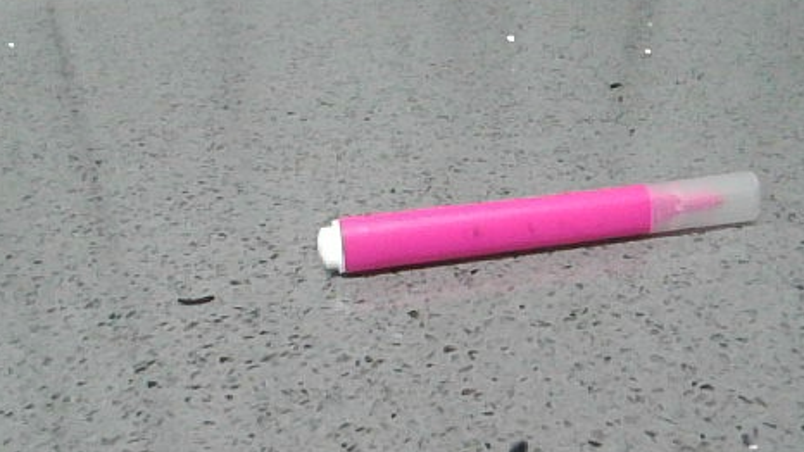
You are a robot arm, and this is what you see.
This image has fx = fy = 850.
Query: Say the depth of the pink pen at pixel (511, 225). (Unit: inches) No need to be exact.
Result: Around 10 in.
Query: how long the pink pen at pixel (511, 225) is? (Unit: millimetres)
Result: About 133 mm, I think.
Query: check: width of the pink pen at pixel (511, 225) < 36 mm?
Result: yep
